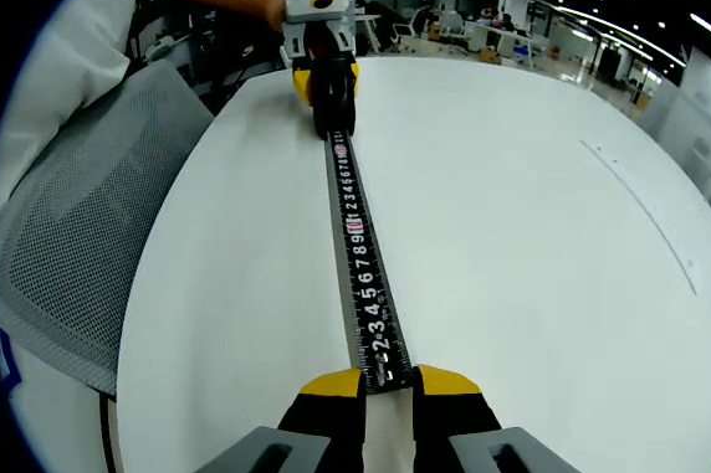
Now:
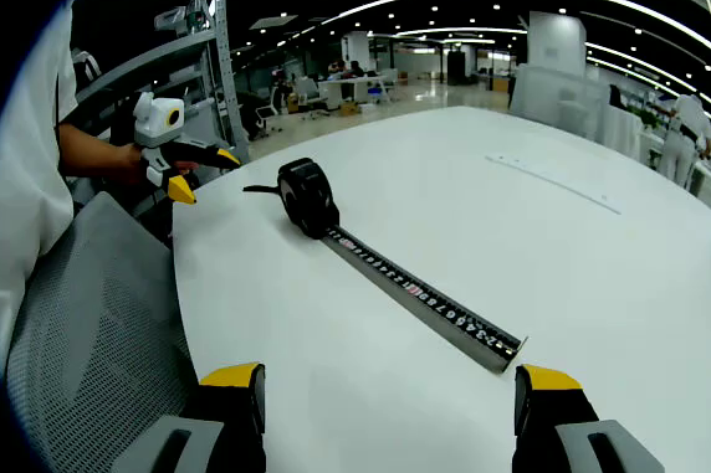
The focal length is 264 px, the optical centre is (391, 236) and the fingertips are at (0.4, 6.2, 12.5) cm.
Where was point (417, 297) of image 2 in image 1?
[349, 236]
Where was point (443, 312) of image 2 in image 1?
[359, 269]
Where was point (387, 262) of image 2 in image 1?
[358, 184]
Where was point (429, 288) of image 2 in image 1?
[371, 233]
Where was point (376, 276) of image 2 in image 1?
[337, 194]
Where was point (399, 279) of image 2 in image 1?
[351, 207]
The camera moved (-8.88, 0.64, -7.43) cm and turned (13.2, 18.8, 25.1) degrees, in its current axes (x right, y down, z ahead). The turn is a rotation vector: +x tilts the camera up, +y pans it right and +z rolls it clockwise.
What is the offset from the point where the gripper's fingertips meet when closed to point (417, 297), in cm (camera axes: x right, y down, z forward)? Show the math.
Match in image 1: (349, 236)
Lens distortion: small
Without the rotation = (349, 236) rotated by (-13.2, -18.8, -25.1) degrees = (270, 342)
Parallax in x = 270 - 417 = -147 px
Pixels from centre = 270 - 391 = -121 px
Depth = (focal length × move right - pixels from centre × move ahead) / parallax = (264 × (-8.88) - (-121) × (-7.43)) / (-147) = (-2344.32 - 899.03) / (-147) = -3243.35 / (-147) = 22.1 cm
Right of the camera = (x - centre x) × depth / focal length = (417 - 391) × 22.1 / 264 = 2.2 cm
Down from the camera = (y - centre y) × depth / focal length = (297 - 236) × 22.1 / 264 = 5.1 cm
Offset = (right, down, depth) - fingertips = (2.2, 5.1, 22.1) - (0.4, 6.2, 12.5) = (1.8, -1.1, 9.6) cm
Would closing now pinch that exact spot? no
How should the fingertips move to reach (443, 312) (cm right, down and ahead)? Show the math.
Match in image 1: (359, 269)
Lens distortion: small
Without the rotation = (359, 269) rotated by (-13.2, -18.8, -25.1) degrees = (297, 372)
Parallax in x = 297 - 443 = -146 px
Pixels from centre = 297 - 391 = -94 px
Depth = (focal length × move right - pixels from centre × move ahead) / parallax = (264 × (-8.88) - (-94) × (-7.43)) / (-146) = (-2344.32 - 698.42) / (-146) = -3042.74 / (-146) = 20.8 cm
Right of the camera ≈ 4.3 cm
Down from the camera ≈ 6.2 cm
Offset = (right, down, depth) - fingertips = (4.3, 6.2, 20.8) - (0.4, 6.2, 12.5) = (3.9, 0.0, 8.3) cm
Would closing now pinch that exact spot? no
